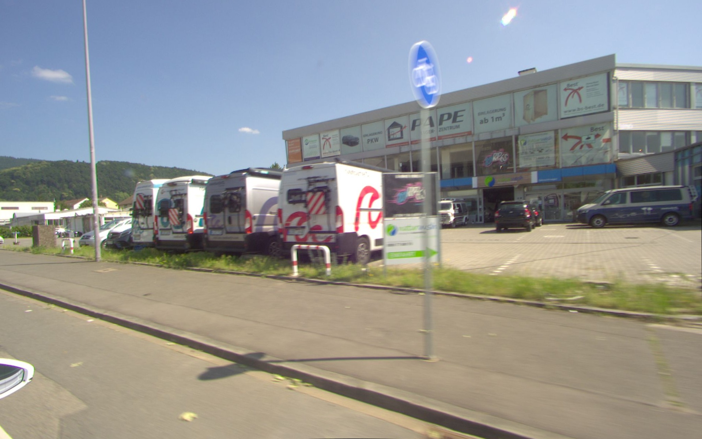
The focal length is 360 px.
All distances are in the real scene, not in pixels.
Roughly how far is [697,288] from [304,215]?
23.4ft

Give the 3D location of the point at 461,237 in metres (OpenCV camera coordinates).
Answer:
(5.32, 0.52, 17.28)

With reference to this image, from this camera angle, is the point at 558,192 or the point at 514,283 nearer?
the point at 514,283

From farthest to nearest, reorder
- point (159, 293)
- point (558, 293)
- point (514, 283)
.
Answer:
point (159, 293)
point (514, 283)
point (558, 293)

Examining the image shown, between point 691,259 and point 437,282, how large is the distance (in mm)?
6618

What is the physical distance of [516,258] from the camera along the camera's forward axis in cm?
952

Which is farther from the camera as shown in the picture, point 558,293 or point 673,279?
point 673,279

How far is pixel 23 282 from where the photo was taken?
9019mm

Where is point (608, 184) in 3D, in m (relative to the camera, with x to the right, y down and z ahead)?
(18.78, -2.93, 26.26)

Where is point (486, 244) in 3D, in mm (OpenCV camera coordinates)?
(5260, 667, 13992)

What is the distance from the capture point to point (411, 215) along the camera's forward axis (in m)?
7.03

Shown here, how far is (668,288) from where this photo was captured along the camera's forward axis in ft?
16.9

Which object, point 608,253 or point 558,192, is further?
point 558,192

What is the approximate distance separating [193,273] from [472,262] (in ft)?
23.2

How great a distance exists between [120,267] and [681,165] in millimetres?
29130

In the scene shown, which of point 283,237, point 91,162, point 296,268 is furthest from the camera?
point 91,162

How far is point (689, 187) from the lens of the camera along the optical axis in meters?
20.7

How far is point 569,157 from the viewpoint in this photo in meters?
26.0

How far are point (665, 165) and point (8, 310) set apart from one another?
101 ft

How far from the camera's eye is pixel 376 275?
7.01 metres

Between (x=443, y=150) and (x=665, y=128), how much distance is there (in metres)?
16.1

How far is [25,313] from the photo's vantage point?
636cm

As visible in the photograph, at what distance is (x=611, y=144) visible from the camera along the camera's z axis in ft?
80.7
